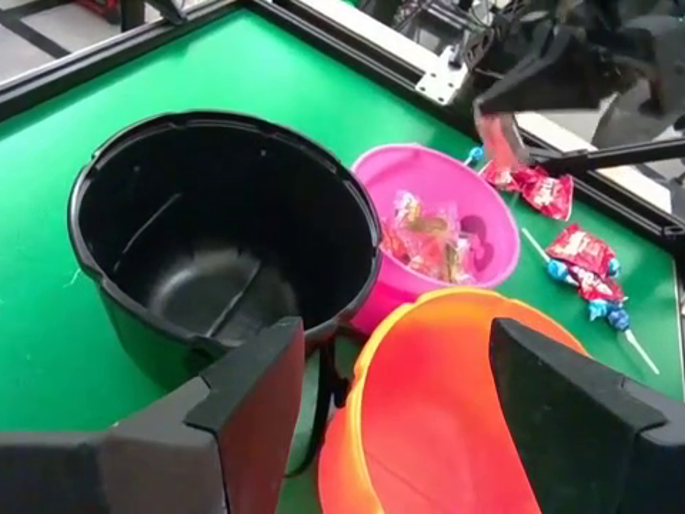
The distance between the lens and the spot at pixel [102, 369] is 33.0 cm.
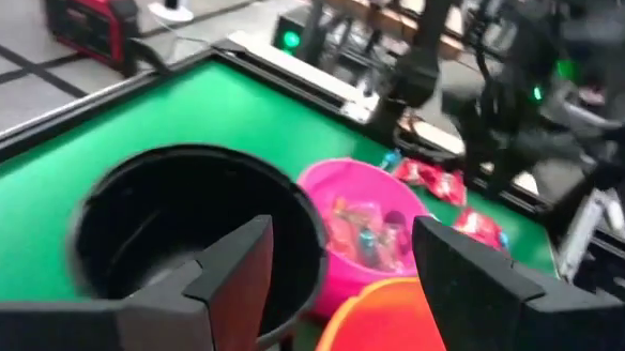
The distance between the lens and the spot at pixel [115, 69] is 200.5 cm.
